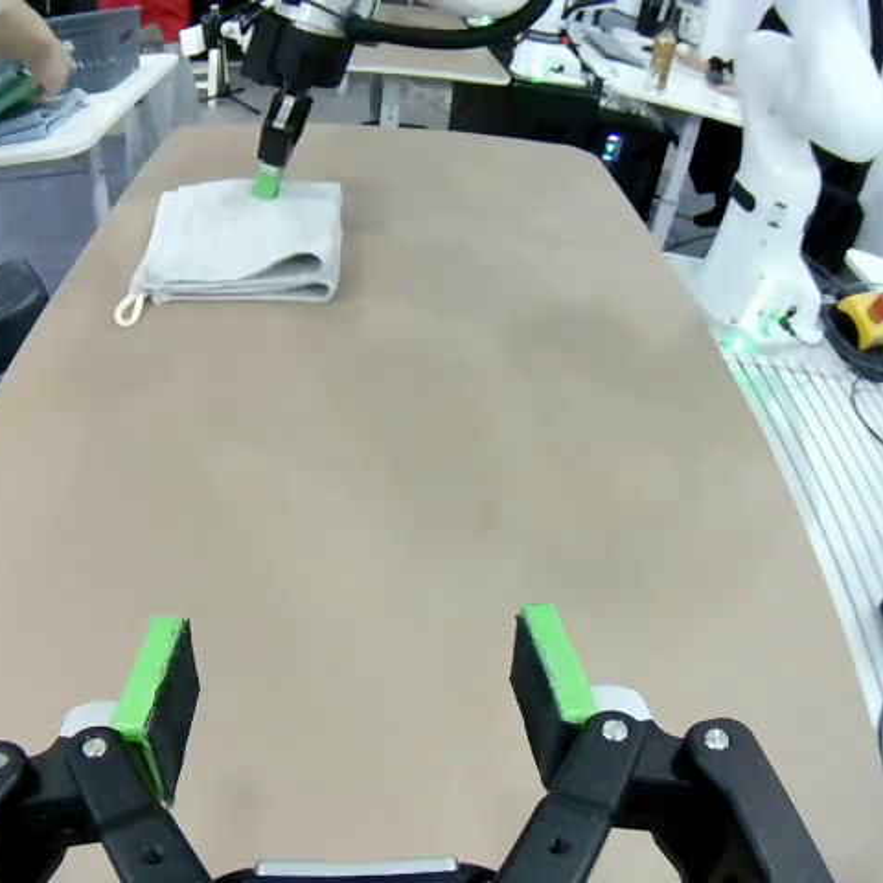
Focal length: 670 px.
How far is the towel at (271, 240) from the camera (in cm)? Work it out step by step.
True size ≈ 17.6 cm
Opposite edges: (144, 257), (341, 232)
Size in the image = √((341 - 144)² + (257 - 232)²) = 199 px
Depth = focal length · true size / size in the image = 670 · 17.6 / 199 = 59.3 cm
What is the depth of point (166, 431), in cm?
43.6
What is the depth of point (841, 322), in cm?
81.1
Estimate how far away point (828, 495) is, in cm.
60.8
